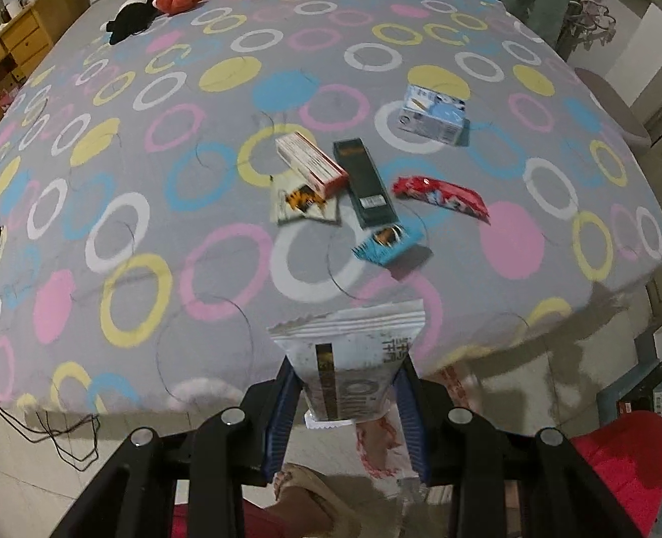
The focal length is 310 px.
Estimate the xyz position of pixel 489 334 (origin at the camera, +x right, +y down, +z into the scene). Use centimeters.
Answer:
(16.9, 6.9, 29.6)

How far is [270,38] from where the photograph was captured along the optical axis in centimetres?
48.3

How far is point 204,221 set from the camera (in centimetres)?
32.8

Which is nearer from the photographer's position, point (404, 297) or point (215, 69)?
point (404, 297)

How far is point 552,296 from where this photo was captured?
30.2cm

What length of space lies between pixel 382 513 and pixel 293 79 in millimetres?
919

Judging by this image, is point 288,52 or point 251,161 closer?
point 251,161

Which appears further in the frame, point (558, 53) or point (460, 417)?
point (558, 53)

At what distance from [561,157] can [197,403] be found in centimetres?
61.6

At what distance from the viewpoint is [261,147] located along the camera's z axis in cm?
36.9

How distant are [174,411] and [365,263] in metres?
0.253

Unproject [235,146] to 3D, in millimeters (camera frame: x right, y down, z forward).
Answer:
(-126, -160, 370)

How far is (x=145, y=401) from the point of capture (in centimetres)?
26.3

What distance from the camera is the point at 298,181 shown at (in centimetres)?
34.9

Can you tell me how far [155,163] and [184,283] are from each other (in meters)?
0.195

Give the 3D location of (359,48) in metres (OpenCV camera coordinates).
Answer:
(0.046, -0.405, 0.464)

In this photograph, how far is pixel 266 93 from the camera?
16.20 inches

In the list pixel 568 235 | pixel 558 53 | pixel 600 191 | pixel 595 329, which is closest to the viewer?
pixel 568 235

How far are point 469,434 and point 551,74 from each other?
80.3 cm

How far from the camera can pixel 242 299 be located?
295mm

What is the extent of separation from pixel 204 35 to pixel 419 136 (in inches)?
21.42

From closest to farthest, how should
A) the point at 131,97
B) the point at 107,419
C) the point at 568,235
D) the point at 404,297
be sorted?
the point at 404,297
the point at 568,235
the point at 131,97
the point at 107,419

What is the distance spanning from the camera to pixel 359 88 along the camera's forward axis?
0.417m
